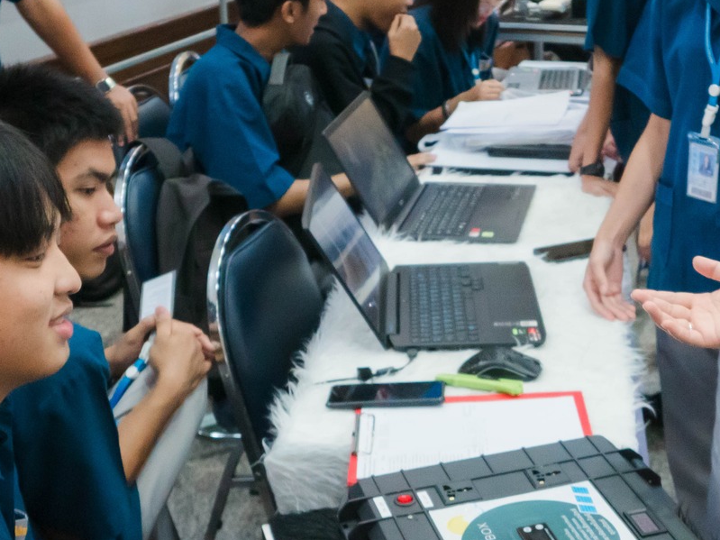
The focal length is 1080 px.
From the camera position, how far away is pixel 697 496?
207 centimetres

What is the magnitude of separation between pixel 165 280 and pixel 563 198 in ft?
3.27

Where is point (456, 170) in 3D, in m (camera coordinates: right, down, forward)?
(0.24, -0.25, 2.70)

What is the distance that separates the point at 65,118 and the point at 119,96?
1.12 meters

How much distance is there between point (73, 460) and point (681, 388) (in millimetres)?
1150

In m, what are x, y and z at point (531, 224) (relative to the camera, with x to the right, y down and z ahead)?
(0.36, -0.10, 2.26)

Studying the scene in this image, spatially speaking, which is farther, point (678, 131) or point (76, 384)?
point (678, 131)

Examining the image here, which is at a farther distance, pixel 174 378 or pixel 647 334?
pixel 647 334

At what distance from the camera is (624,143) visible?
2.58 metres

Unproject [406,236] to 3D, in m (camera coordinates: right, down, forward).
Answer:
(0.10, -0.07, 2.23)

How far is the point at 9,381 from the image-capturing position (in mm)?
998

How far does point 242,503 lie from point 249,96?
950 millimetres

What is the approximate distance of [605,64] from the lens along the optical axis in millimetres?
2390

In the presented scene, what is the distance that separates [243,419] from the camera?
5.20ft

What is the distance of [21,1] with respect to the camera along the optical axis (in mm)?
2869

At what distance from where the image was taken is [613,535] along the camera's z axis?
1068 mm

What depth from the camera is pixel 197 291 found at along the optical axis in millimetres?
2308

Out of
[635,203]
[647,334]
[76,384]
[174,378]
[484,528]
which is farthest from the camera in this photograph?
[647,334]

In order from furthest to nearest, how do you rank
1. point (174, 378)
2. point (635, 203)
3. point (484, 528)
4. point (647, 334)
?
point (647, 334) → point (635, 203) → point (174, 378) → point (484, 528)

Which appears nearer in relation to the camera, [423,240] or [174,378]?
[174,378]

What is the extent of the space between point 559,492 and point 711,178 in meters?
0.81

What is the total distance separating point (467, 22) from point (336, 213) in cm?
165

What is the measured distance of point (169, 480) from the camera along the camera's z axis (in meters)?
1.67
